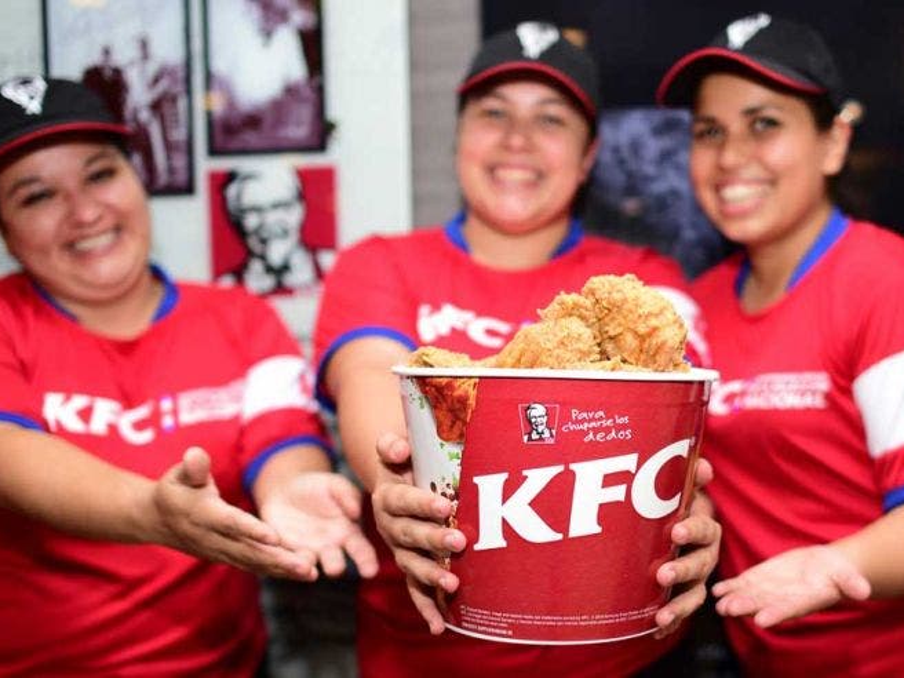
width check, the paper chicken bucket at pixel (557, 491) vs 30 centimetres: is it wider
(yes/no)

no

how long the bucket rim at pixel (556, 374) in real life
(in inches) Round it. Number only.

9

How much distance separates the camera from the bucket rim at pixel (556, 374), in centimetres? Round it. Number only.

79

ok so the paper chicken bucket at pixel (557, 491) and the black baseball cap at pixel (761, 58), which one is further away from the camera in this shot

black baseball cap

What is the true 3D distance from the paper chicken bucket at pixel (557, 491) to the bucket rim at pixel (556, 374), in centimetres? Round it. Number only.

9

